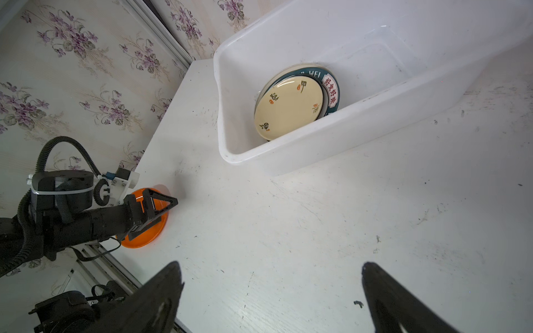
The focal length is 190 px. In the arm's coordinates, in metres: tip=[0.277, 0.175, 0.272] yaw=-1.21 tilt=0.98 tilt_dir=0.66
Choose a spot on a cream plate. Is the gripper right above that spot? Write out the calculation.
Cream plate: at (289, 105)
Going straight down, the gripper lands at: (332, 264)
Error right in the image ≈ -0.041 m
Error up in the image ≈ 0.293 m
Image right, in the arm's axes = (cos(yaw), sin(yaw)) = (cos(-1.21), sin(-1.21)) = (0.353, -0.936)
Image up, in the arm's axes = (-sin(yaw), cos(yaw)) = (0.936, 0.353)
Move = error right * image right + error up * image up = -0.041 * (0.353, -0.936) + 0.293 * (0.936, 0.353) = (0.260, 0.142) m
Goal = tip + move = (0.277, 0.175) + (0.260, 0.142) = (0.537, 0.317) m
Distance to move = sqrt(0.260^2 + 0.142^2) = 0.296 m
Lined up (within 0.02 m)? 0.296 >= 0.02, so no
